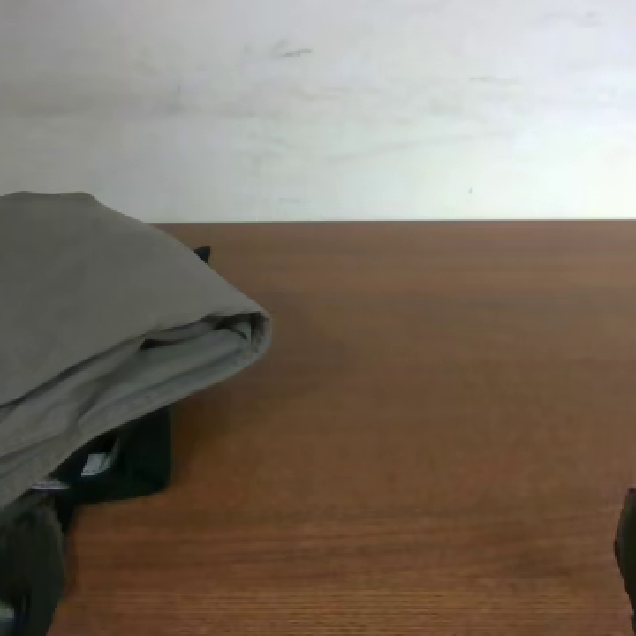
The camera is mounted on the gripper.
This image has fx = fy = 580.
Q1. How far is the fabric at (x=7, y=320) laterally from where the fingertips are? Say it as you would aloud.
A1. One hundred eighty-one millimetres left.

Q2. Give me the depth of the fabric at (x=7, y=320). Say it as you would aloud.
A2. Three hundred seven millimetres.

